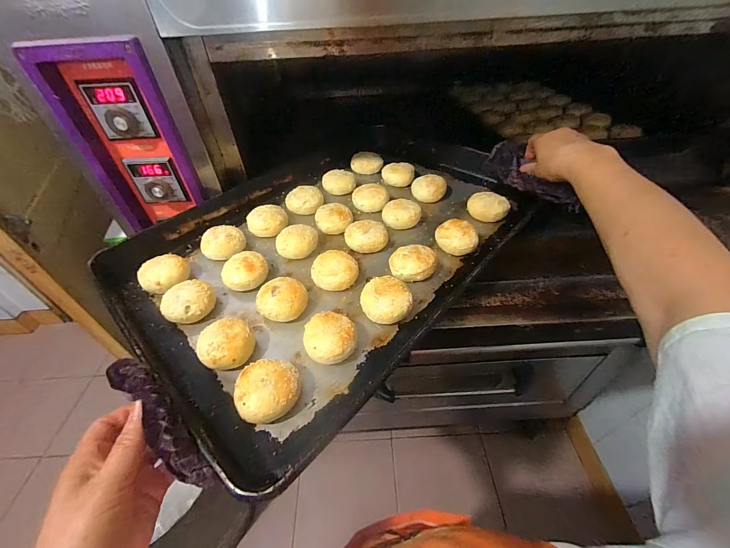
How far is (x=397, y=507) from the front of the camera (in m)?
1.30

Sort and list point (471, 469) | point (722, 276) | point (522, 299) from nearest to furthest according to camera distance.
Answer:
point (722, 276) → point (522, 299) → point (471, 469)

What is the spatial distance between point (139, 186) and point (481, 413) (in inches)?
56.86

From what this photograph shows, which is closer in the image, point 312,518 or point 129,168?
point 129,168

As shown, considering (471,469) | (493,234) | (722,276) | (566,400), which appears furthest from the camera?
(471,469)

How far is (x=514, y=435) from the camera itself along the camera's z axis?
130.8 cm

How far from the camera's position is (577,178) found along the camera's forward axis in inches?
15.20

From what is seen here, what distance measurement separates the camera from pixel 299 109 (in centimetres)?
57.6

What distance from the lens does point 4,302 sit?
1.88 metres

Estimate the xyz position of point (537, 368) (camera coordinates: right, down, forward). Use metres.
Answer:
(0.692, 0.381, 1.251)

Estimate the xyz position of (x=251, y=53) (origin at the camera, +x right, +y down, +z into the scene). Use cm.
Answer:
(-15.3, -29.6, 41.9)

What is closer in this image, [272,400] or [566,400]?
[272,400]

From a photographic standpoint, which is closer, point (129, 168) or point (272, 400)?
point (272, 400)

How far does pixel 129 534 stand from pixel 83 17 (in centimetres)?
51.4

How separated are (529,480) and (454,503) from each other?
0.32 m

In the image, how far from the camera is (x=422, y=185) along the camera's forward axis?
0.55 m

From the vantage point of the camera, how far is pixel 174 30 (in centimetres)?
40.2

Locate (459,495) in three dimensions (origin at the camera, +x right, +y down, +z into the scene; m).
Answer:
(0.390, 0.914, 1.290)

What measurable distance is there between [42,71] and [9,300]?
236.9 centimetres

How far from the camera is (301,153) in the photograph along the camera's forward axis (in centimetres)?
59.8

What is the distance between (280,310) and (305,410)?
0.12 m

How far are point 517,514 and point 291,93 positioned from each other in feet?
5.36

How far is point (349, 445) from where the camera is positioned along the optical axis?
140.2cm
